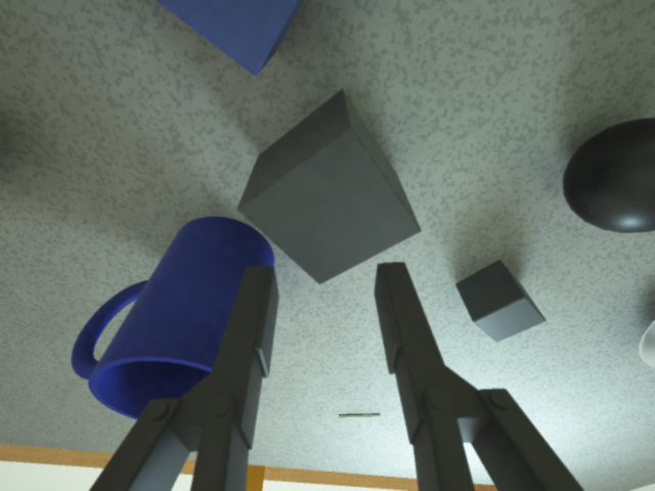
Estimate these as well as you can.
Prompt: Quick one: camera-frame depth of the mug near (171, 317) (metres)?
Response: 0.137

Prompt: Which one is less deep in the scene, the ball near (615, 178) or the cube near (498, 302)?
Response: ball

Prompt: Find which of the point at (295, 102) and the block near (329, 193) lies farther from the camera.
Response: point at (295, 102)

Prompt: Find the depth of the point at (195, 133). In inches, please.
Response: 6.5

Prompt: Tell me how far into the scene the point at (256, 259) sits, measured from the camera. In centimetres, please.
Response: 19.1

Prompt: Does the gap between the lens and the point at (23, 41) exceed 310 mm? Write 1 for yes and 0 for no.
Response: 0

